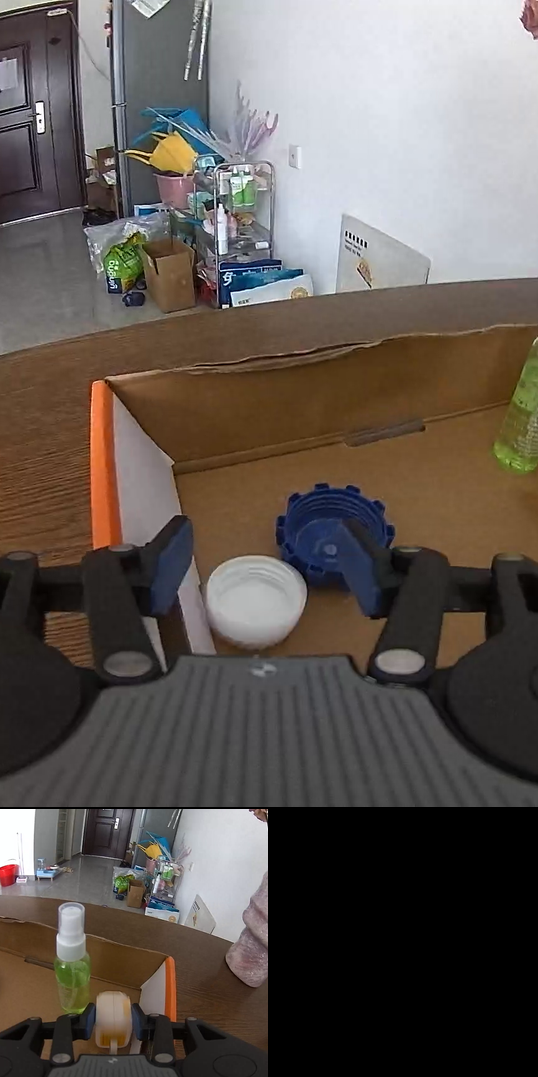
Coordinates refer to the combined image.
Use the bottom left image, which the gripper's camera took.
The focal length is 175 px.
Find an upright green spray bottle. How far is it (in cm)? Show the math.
Position in the image: (73, 970)
Endpoints: (55, 958), (90, 958)
Span in pixels = 90 − 55 = 35 px
True span ≈ 2.8 cm
Distance = focal length × true span ÷ span in pixels = 175 × 2.8 ÷ 35 = 14.0 cm
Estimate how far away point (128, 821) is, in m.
3.055
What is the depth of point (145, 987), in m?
0.213
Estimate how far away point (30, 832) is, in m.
1.715
